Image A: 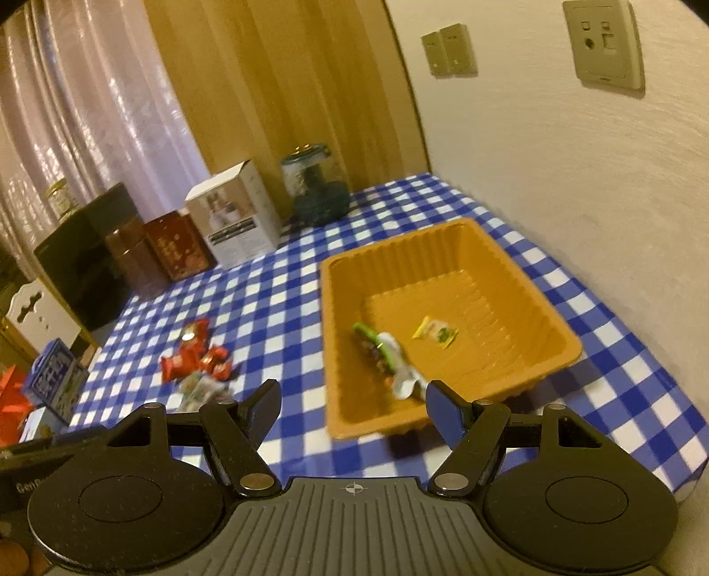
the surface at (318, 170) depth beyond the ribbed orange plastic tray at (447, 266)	7 in
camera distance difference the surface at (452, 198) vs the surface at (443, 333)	10 in
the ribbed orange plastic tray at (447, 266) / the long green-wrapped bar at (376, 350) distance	7 in
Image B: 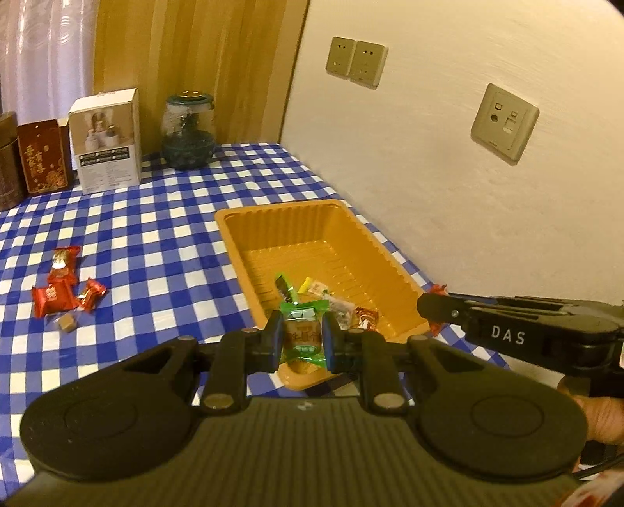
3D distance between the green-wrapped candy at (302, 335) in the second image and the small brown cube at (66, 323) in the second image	13 in
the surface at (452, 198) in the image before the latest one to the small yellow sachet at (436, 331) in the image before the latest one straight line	15 in
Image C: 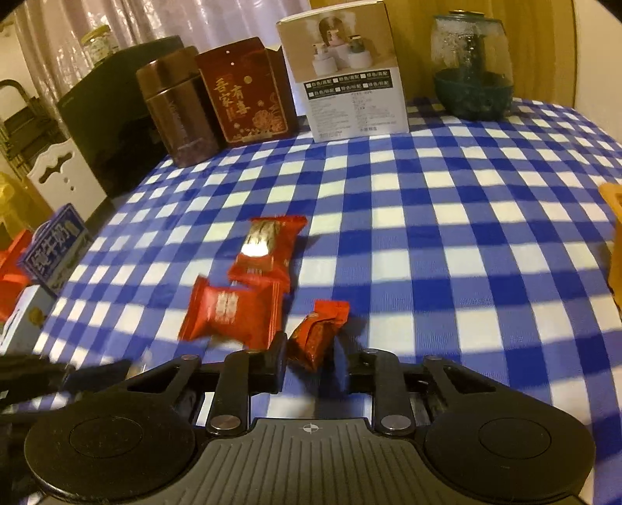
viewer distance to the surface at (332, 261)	9 in
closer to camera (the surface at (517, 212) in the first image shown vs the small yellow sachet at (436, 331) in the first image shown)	The small yellow sachet at (436, 331) in the first image shown
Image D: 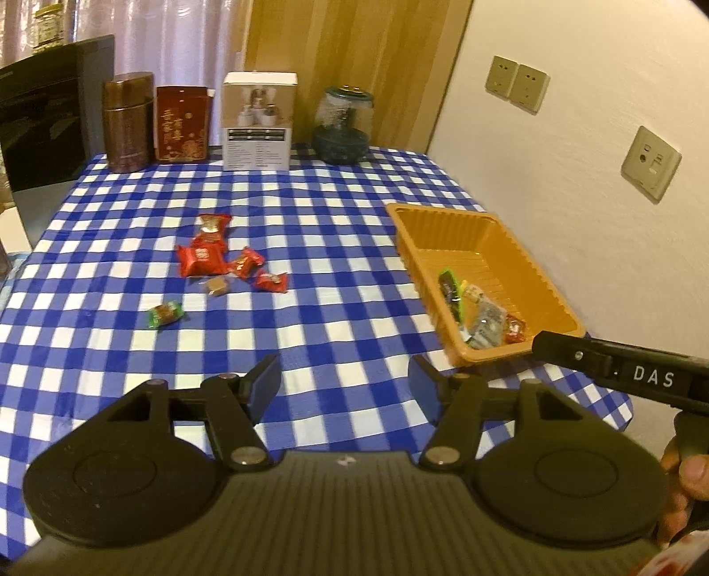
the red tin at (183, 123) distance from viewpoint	21 in
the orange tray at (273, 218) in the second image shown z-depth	17 in
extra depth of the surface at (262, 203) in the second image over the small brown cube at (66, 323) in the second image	11 in
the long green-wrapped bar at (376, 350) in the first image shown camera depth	13 in
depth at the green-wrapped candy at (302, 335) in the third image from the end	6 in
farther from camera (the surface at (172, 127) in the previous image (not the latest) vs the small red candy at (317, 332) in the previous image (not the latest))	The surface at (172, 127) in the previous image (not the latest)
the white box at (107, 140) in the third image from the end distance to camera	17 in
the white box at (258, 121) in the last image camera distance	21 in
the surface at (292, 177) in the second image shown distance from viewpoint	26 in
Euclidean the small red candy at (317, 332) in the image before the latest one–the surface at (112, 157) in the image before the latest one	32 in
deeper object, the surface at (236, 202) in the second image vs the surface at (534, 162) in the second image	The surface at (236, 202) in the second image
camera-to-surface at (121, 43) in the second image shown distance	16 in
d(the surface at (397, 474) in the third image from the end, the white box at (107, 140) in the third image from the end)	24 in
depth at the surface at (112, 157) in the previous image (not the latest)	25 in
